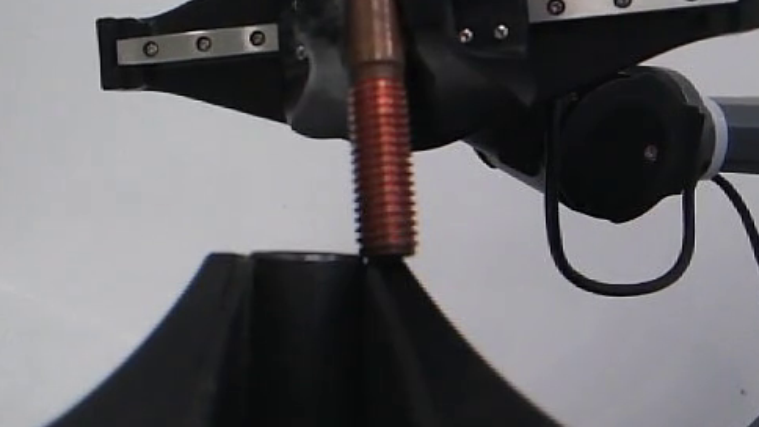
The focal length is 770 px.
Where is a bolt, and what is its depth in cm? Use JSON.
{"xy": [374, 79], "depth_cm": 12.2}
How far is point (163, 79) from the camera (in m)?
0.218
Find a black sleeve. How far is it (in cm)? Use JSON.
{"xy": [303, 368], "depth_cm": 10.2}
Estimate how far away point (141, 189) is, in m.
0.756
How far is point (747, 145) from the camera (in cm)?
32.8
